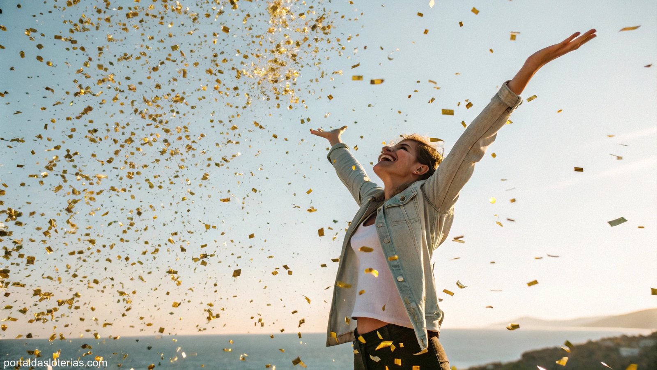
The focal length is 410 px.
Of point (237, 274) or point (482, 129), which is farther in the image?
point (237, 274)

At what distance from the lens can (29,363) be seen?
5.16 m

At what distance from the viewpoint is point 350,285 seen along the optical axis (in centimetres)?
373

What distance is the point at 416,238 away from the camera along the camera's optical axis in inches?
130

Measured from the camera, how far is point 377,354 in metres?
2.91

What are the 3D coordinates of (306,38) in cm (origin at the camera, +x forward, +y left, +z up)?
(591, 32, 211)

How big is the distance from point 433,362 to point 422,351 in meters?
0.10

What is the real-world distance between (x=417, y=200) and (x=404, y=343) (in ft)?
3.71

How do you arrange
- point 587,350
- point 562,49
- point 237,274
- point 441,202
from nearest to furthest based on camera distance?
point 562,49
point 441,202
point 237,274
point 587,350

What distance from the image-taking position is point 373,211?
12.8 ft

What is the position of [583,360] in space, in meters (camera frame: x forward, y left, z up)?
(64.31, -39.81, -27.38)

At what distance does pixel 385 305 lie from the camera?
310 centimetres

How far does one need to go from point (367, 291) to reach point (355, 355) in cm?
49

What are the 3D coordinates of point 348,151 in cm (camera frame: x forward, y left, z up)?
(499, -24, 40)

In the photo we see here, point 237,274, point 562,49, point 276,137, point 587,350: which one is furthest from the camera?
point 587,350

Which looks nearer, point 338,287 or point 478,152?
point 478,152

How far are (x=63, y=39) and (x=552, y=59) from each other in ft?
19.7

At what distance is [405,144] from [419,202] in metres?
0.89

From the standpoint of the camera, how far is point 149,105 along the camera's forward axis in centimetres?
596

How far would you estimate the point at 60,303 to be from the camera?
542 cm

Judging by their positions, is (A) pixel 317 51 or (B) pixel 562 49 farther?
(A) pixel 317 51

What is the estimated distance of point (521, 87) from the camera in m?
2.88

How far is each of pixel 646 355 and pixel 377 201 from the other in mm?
58665
